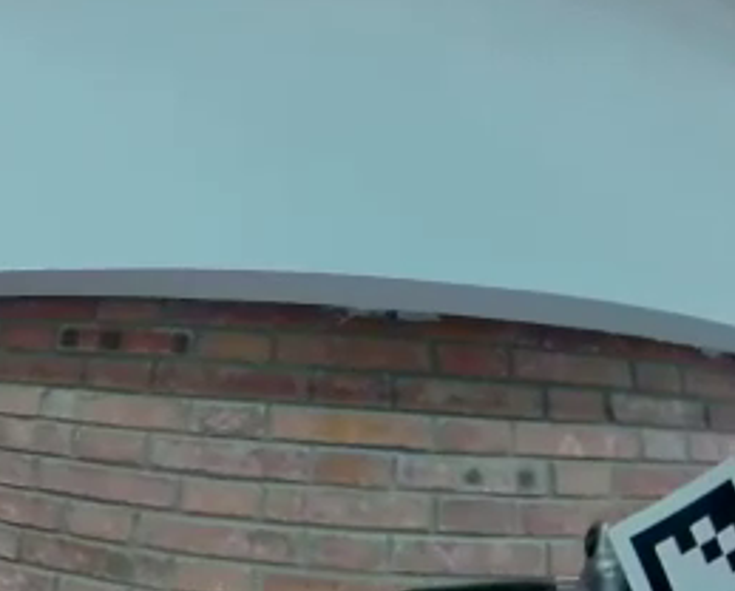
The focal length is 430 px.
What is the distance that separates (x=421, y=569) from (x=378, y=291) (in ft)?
1.239

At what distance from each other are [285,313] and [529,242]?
355mm

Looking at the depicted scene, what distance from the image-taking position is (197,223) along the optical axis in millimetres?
535

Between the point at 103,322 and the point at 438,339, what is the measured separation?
1.713 ft

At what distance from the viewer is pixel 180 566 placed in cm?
45.8

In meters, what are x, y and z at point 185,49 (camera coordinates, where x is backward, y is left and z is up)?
(-0.692, 0.284, 0.449)

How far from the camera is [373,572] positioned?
1.676 ft

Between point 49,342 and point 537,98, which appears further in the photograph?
point 537,98

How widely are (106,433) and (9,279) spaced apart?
278 millimetres

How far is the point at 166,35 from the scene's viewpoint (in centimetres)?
70.8

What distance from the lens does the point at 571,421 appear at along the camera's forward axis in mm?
662

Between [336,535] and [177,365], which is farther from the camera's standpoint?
[177,365]

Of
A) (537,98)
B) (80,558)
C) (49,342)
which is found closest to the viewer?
(80,558)

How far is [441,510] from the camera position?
0.566m

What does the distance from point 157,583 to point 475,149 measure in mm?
768

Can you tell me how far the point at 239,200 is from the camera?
0.561 m

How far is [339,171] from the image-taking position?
606mm

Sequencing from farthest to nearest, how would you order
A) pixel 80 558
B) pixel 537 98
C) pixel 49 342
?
pixel 537 98
pixel 49 342
pixel 80 558

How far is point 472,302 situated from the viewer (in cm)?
61.4

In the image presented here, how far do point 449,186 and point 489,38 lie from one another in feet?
1.323

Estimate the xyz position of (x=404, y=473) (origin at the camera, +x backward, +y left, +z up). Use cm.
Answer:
(-57.9, -6.0, -24.0)

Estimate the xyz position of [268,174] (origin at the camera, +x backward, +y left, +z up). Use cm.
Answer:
(-58.6, 12.8, 16.8)
